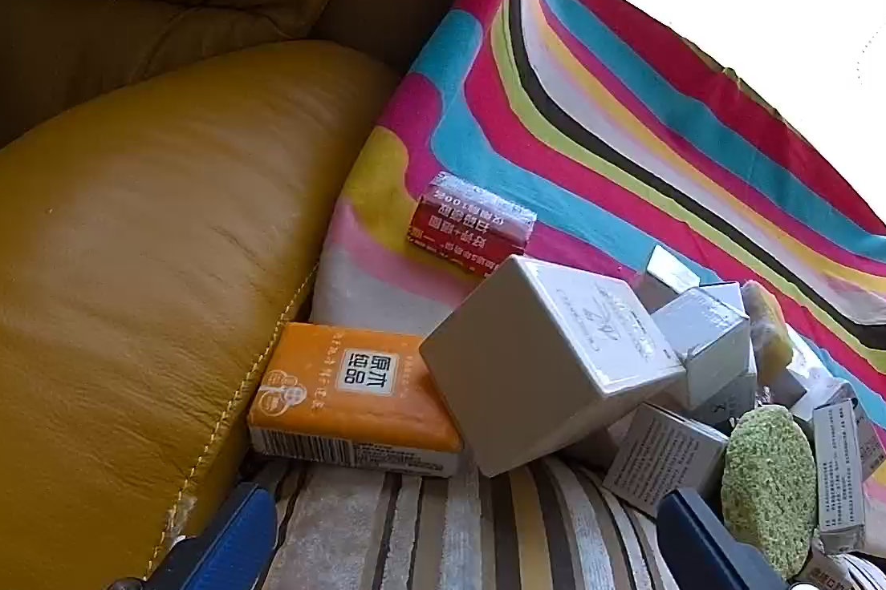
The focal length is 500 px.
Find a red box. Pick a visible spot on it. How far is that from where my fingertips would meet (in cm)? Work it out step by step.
Where the fingertips would meet: at (463, 477), depth ~ 13.1 cm
Red box: at (471, 227), depth ~ 23.3 cm
Forward = object depth - fingertip depth = 23.3 - 13.1 = 10.2 cm
Right of the fingertips ~ 0.4 cm
Down from the fingertips ~ -9.3 cm
Straight-line distance = sqrt(forward**2 + right**2 + down**2) = sqrt(10.2**2 + 0.4**2 + (-9.3)**2) = 13.8 cm
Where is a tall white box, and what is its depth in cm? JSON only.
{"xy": [551, 349], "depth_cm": 14.0}
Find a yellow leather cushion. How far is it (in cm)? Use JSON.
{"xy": [47, 361], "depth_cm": 10.8}
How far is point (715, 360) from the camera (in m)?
0.208
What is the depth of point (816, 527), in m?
0.181
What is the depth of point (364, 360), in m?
0.177
